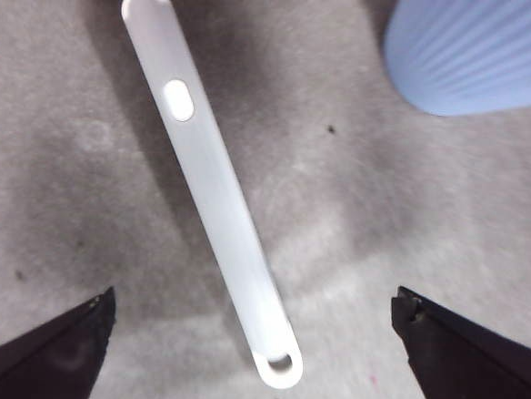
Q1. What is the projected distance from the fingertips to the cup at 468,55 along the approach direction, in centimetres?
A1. Approximately 1.1 centimetres.

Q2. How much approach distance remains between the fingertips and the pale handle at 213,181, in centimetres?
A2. Approximately 4.3 centimetres.

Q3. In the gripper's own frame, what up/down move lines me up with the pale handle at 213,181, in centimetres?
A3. Up: 2.9 centimetres.

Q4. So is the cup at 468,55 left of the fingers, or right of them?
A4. Right.

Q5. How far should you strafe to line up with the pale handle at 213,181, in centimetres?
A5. Left: 1.7 centimetres.

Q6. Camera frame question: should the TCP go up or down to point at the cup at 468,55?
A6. Up.

